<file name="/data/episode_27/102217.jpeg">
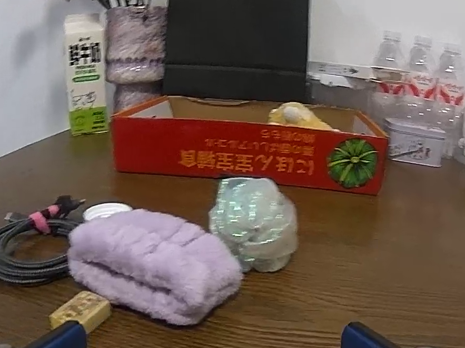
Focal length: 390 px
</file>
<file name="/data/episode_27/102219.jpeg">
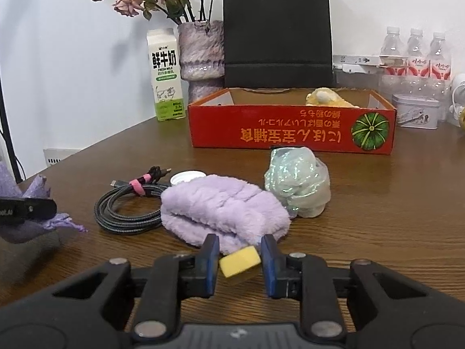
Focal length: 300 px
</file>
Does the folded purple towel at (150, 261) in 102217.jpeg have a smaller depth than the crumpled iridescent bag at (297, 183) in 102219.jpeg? Yes.
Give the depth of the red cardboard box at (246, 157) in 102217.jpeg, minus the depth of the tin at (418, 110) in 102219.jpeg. -4.5 inches.
